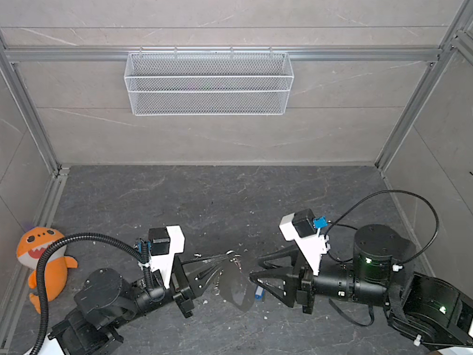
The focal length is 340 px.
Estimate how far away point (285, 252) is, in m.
0.567
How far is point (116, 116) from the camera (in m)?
1.119
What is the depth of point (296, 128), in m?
1.107
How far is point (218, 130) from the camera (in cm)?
114.6
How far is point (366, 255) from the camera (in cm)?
43.8
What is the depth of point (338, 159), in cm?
124.9
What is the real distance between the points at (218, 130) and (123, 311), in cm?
77.3
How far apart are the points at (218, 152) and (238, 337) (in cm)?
61.3
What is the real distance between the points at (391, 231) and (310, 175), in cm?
76.2
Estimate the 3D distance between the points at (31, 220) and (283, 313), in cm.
85.2
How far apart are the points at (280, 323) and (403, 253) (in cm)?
52.0
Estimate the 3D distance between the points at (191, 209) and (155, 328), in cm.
39.0
